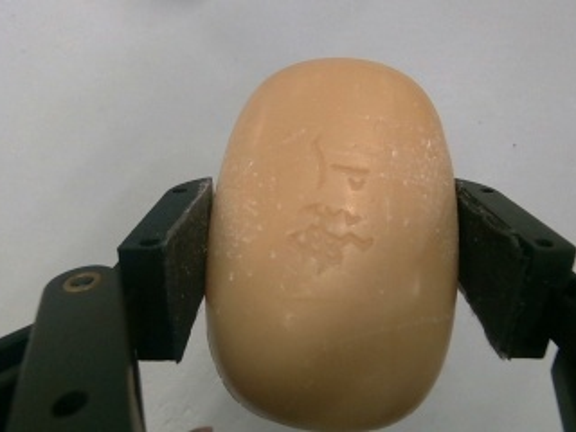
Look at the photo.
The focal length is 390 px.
Question: depth of point [467, 72]
Answer: 0.192 m.

Question: Nearer to camera: point [261, 274], or point [148, 380]?
Answer: Point [261, 274].

Question: Order point [108, 90] and point [384, 339] by distance to the camera: which is closest?
Answer: Point [384, 339].

Question: From where this photo was taken, how far away is point [362, 315]?
Answer: 0.072 m.

Question: How far away does point [33, 130] sit from the point where this was shot?
Answer: 0.192 m.

Question: Kindly provide the distance between point [108, 90] and point [467, 72].
Answer: 0.178 m.

Question: Tell me how far it is between point [148, 380] and point [362, 315].
Answer: 0.126 m.

